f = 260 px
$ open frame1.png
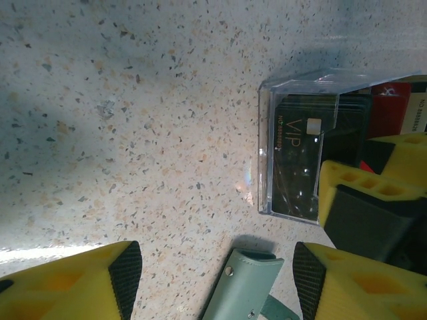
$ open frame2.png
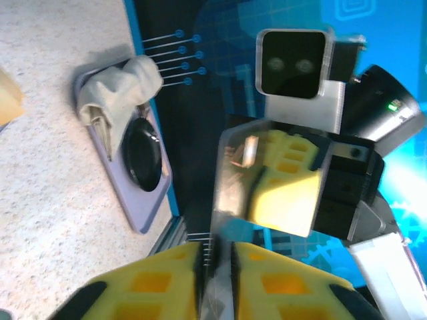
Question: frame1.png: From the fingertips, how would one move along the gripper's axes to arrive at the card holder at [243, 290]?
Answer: right: 21 mm, then down: 111 mm, then forward: 67 mm

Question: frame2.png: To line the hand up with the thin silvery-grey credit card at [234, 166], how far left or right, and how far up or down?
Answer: right: 6 mm, then up: 32 mm

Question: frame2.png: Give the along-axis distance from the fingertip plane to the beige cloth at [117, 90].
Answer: about 335 mm

